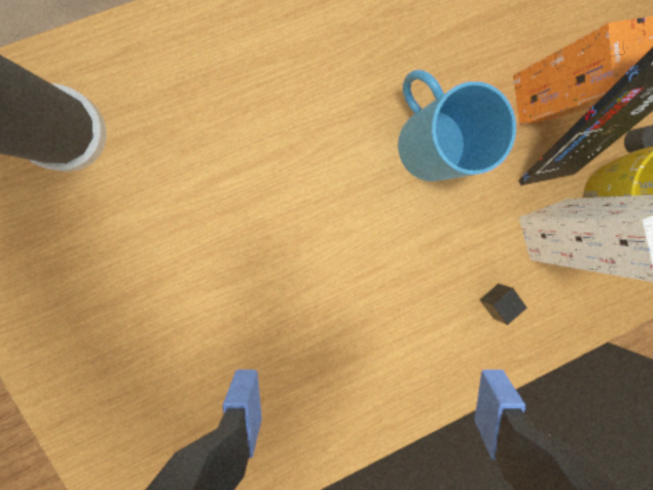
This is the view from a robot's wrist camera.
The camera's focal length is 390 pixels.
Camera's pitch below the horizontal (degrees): 80°
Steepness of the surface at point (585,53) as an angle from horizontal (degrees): 90°
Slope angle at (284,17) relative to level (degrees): 0°
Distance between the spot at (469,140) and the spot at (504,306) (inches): 8.5 inches
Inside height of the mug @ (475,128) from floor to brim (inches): 4.0 inches
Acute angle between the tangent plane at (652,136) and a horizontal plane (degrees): 1°
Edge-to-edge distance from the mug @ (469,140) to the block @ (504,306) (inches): 6.4 inches
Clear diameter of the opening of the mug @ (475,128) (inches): 3.4 inches
